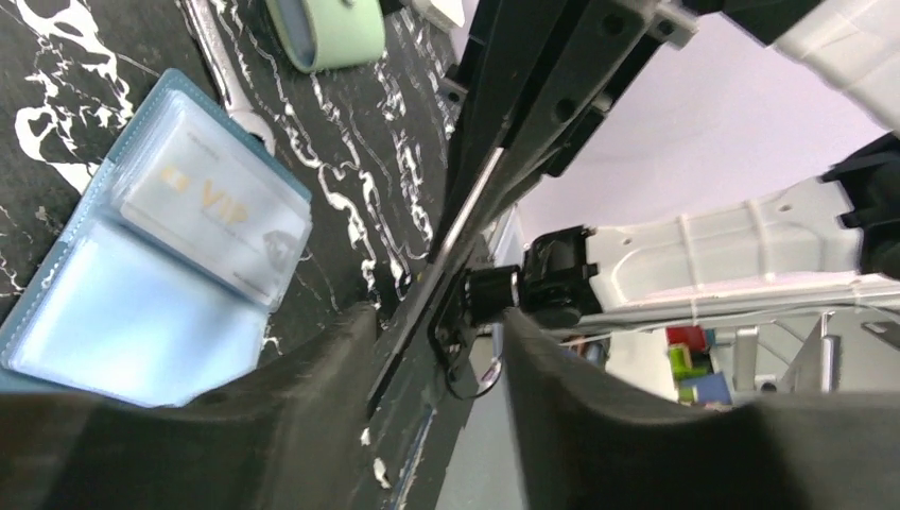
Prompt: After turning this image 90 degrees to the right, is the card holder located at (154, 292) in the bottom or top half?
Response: top

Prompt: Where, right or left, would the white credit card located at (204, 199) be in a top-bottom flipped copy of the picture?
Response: left

